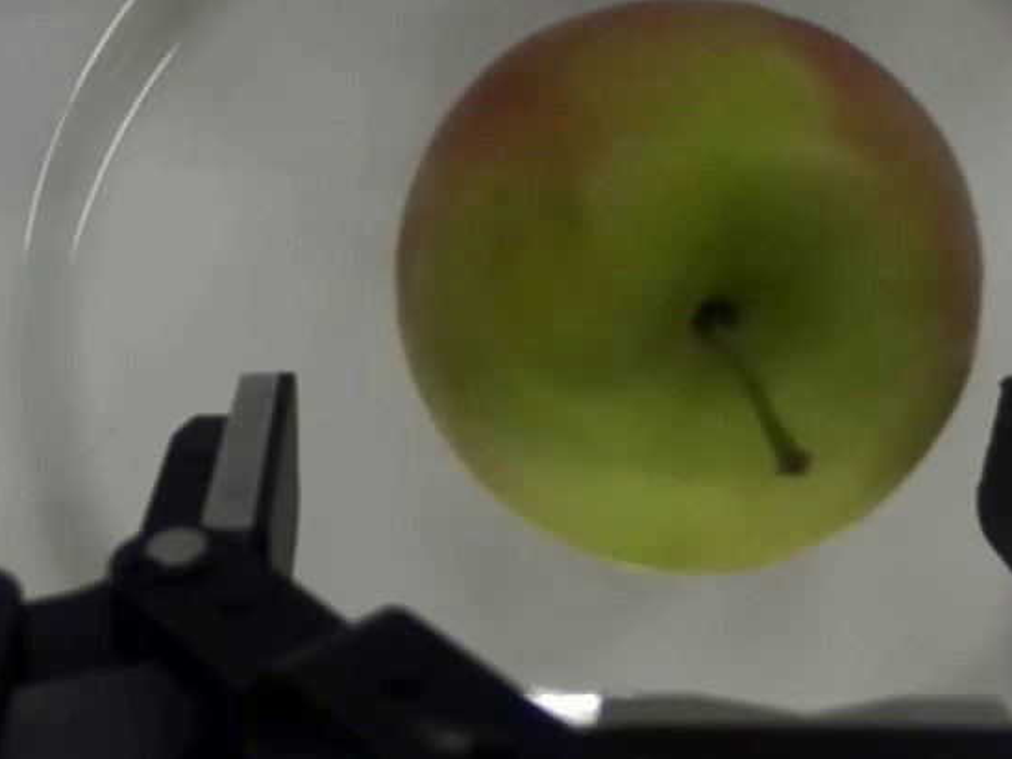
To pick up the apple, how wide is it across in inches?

2.5 inches

